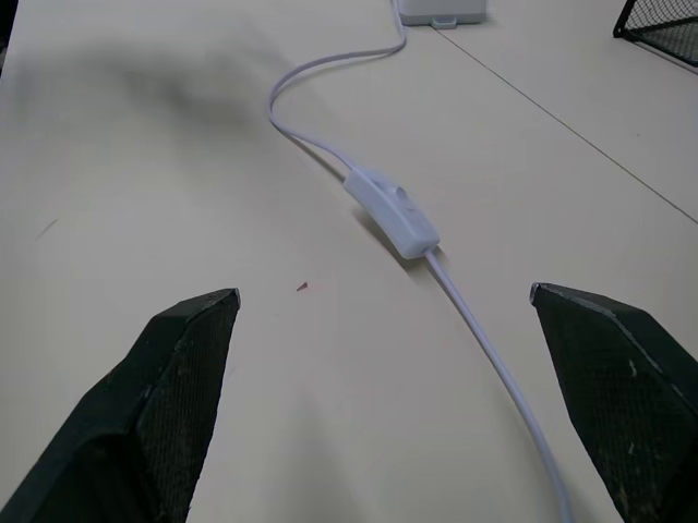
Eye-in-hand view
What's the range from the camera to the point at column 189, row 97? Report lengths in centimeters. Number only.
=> 33.9
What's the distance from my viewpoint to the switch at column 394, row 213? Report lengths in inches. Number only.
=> 8.5
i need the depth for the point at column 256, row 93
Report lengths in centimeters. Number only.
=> 34.5
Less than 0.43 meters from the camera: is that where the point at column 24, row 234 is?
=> yes
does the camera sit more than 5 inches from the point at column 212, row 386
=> no
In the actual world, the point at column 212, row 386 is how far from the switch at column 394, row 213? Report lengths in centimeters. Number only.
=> 14.9
